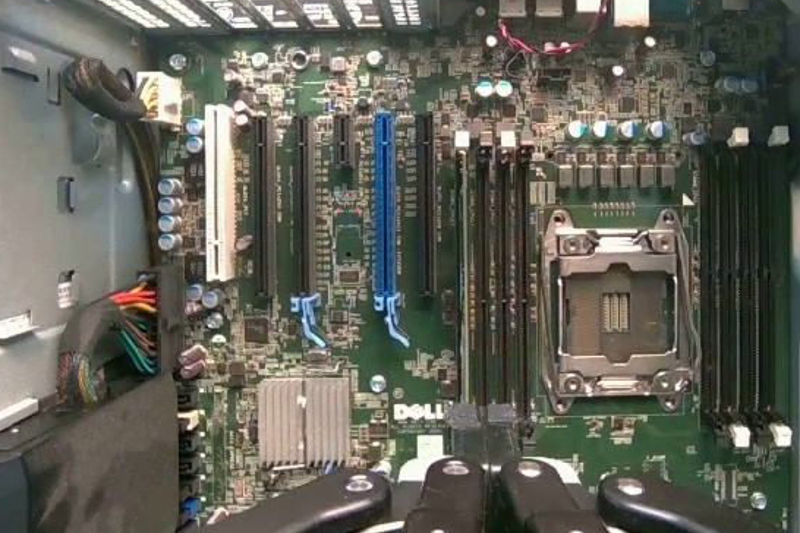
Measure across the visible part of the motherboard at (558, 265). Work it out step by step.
Physical size ≈ 30.8 cm
Edges: (187, 274), (785, 261)
Size in the image = √((785 - 187)² + (274 - 261)²) = 598 px
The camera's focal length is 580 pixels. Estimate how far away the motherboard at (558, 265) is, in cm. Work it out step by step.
Depth = focal length × physical size / size in the image = 580 × 30.8 / 598 = 29.9 cm
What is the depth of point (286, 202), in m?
0.30
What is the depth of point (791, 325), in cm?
29.8
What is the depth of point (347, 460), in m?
0.29
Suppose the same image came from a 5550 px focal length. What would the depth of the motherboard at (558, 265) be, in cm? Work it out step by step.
Depth = focal length × physical size / size in the image = 5550 × 30.8 / 598 = 285.9 cm
